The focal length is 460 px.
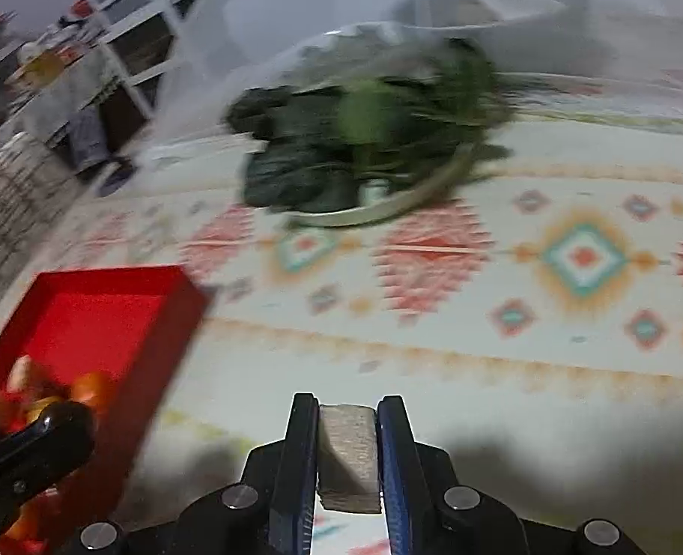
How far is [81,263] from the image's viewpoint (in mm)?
451

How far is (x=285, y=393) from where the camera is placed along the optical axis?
244 millimetres

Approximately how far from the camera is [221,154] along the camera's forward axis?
0.48 meters

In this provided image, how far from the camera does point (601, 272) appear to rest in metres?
0.22

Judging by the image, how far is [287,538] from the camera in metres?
0.07

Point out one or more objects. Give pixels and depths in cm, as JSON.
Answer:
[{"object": "pale cut fruit chunk", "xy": [346, 458], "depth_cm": 10.0}]

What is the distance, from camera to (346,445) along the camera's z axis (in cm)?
10.1

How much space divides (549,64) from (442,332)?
0.23 meters

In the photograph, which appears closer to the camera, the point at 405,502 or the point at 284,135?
the point at 405,502

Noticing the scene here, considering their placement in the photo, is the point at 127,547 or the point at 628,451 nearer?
the point at 127,547

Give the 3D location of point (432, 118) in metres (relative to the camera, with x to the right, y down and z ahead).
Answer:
(0.058, -0.102, 0.279)

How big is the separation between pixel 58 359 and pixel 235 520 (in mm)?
363

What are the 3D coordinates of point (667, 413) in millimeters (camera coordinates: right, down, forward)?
(144, 59, 159)

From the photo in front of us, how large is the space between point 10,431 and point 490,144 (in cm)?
46.2

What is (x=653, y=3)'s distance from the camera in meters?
0.24

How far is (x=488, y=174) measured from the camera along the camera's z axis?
0.30 metres

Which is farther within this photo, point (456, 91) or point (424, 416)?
point (456, 91)

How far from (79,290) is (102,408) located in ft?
0.58
